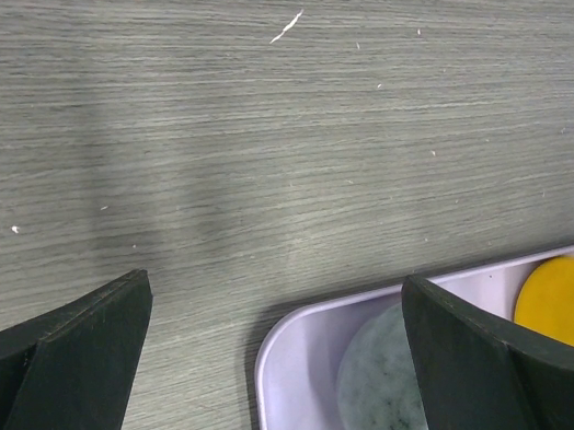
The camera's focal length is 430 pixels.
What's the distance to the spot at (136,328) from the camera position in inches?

5.2

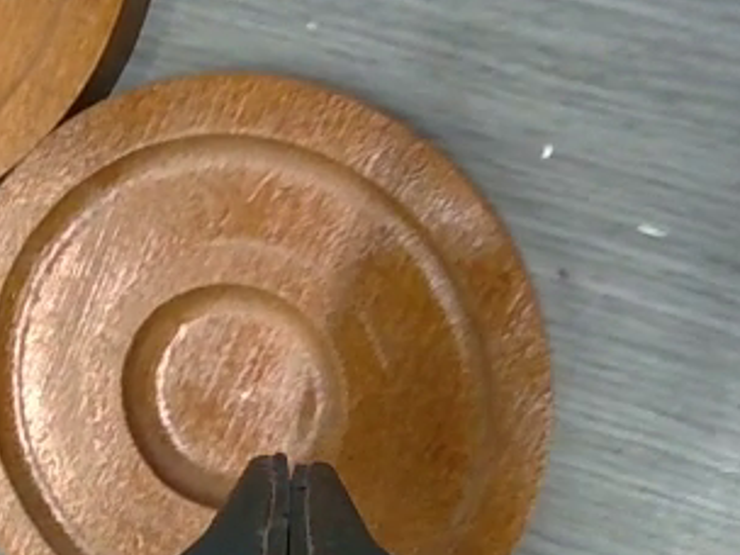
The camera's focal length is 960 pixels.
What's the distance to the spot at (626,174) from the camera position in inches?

6.4

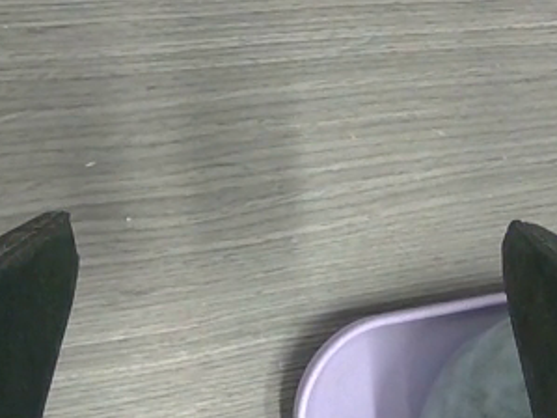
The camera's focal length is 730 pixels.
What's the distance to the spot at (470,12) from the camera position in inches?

10.7

